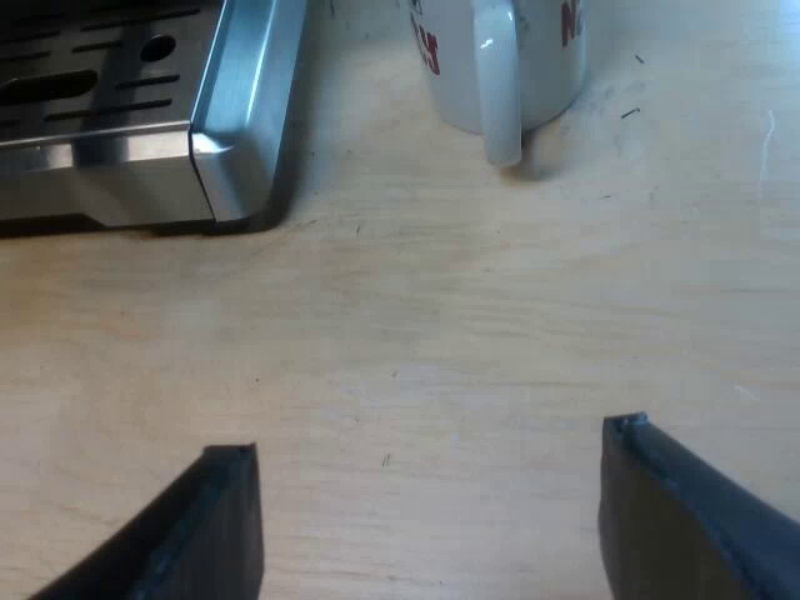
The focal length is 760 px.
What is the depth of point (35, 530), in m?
0.313
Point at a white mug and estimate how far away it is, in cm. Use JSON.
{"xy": [504, 61], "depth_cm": 30.2}
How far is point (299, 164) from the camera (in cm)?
39.3
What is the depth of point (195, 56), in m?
0.363
